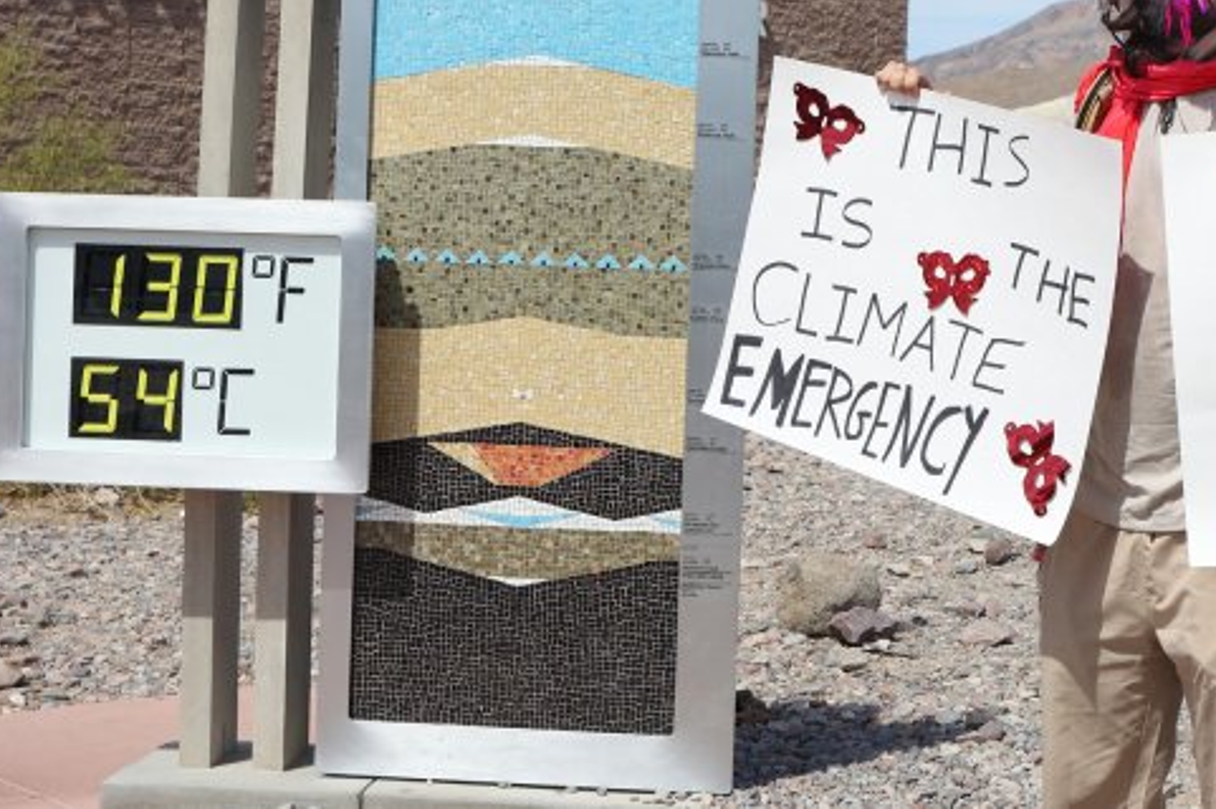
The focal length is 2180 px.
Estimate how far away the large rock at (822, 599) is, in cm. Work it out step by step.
Opposite edges: (777, 595), (882, 595)
Real size ≈ 37.6 cm
Size in the image = 882 − 777 = 105 px
Depth = focal length × real size ÷ size in the image = 2180 × 37.6 ÷ 105 = 780.6 cm
